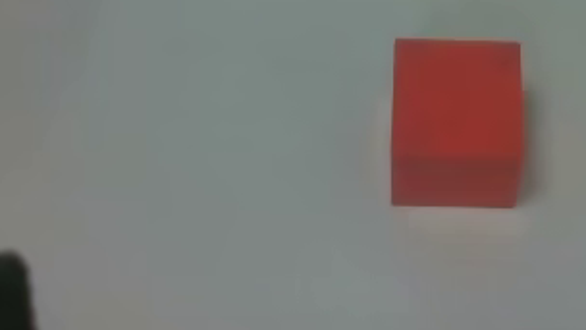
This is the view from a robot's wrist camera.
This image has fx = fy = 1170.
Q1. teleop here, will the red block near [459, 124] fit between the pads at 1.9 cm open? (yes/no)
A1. no

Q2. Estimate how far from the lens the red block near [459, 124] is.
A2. 35.7 cm

